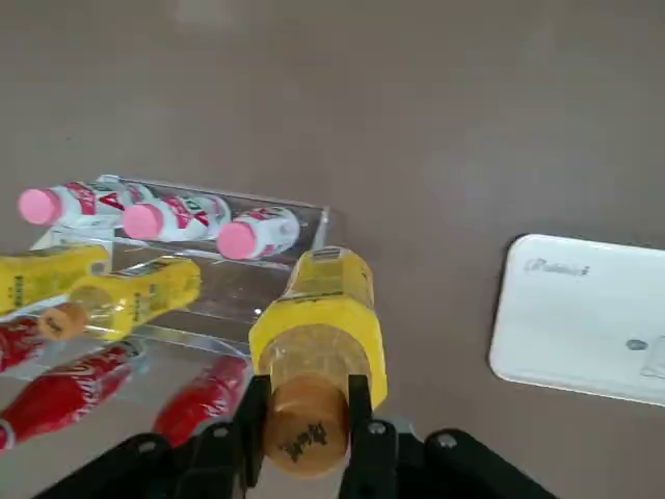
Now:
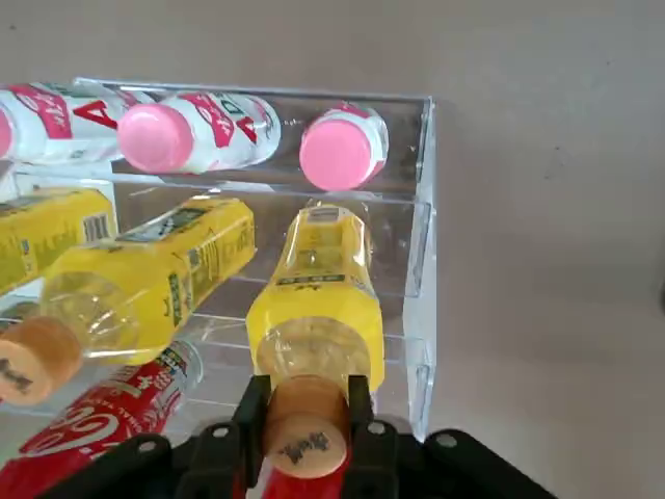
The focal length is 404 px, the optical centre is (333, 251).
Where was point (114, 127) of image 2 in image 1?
[121, 209]
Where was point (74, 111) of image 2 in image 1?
[99, 199]
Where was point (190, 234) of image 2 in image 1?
[154, 275]
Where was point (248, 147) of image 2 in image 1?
[202, 228]
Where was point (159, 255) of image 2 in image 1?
[133, 283]
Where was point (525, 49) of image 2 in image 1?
[387, 184]
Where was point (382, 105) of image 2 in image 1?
[296, 209]
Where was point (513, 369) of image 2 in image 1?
[385, 405]
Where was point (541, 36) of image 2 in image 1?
[397, 178]
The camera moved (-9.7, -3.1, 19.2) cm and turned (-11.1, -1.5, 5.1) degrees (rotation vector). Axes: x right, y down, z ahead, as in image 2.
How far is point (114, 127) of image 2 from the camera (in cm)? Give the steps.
Match in image 1: (121, 209)
Lens distortion: small
Without the rotation = (121, 209) rotated by (11.1, 1.5, -5.1) degrees = (121, 148)
Disparity in y = 148 - 127 = 21 px
Pixels from centre = 148 - 251 = -103 px
Depth = (focal length × move down - pixels from centre × move ahead) / disparity = (404 × (-3.1) - (-103) × 19.2) / 21 = (-1252.4 - (-1977.6)) / 21 = 725.2 / 21 = 34.5 cm
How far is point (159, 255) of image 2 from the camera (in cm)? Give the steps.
Match in image 1: (133, 283)
Lens distortion: small
Without the rotation = (133, 283) rotated by (11.1, 1.5, -5.1) degrees = (146, 222)
Disparity in y = 222 - 255 = -33 px
Pixels from centre = 222 - 251 = -29 px
Depth = (focal length × move down - pixels from centre × move ahead) / disparity = (404 × (-3.1) - (-29) × 19.2) / (-33) = (-1252.4 - (-556.8)) / (-33) = -695.6 / (-33) = 21.1 cm
